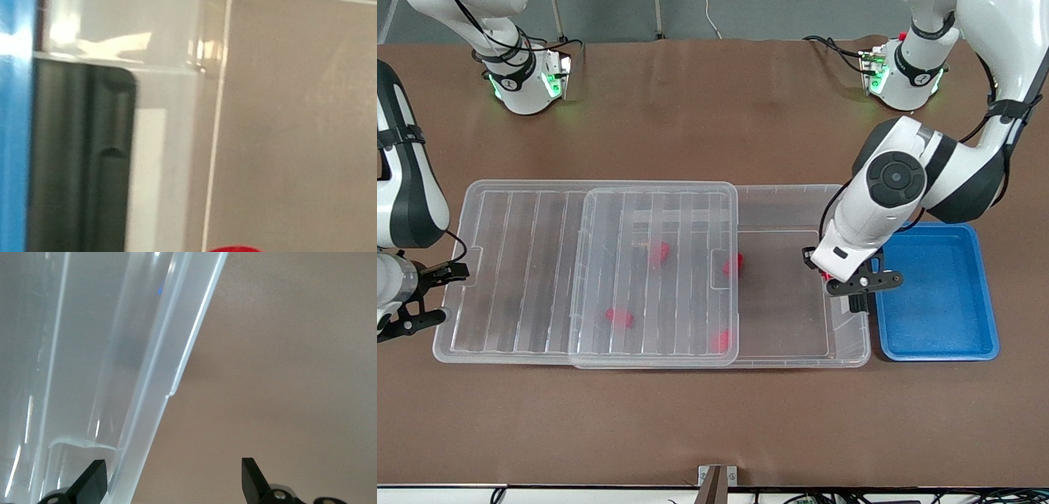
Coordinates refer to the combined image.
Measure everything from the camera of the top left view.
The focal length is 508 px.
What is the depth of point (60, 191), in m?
0.174
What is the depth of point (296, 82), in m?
0.330
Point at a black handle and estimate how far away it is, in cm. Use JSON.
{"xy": [80, 233], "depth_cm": 17.8}
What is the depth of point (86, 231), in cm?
17.8
